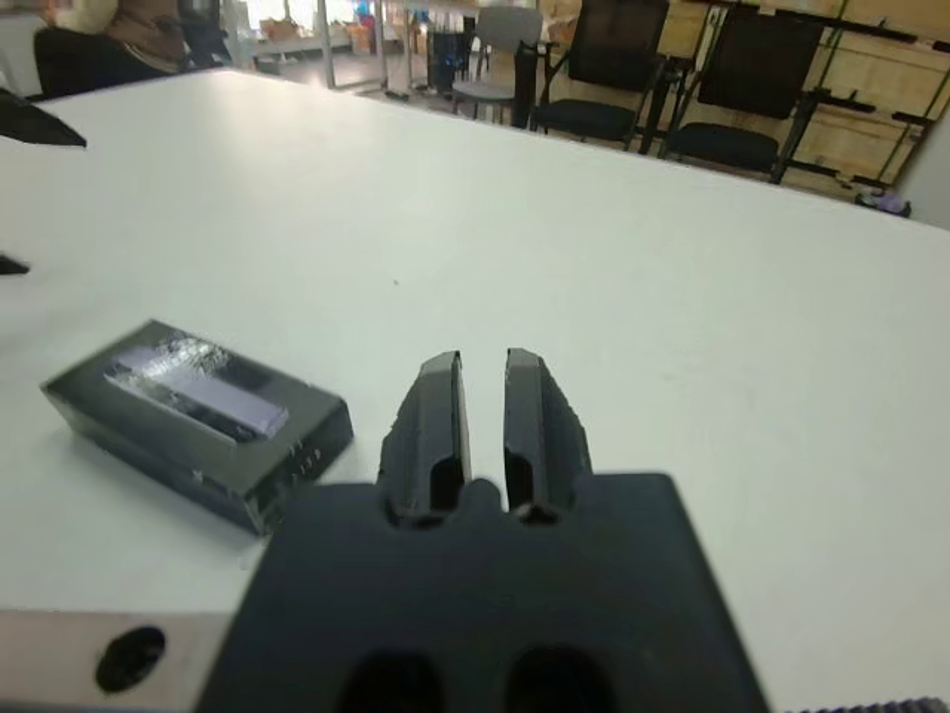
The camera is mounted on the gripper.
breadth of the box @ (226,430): 6.2cm
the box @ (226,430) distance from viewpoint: 17.2cm
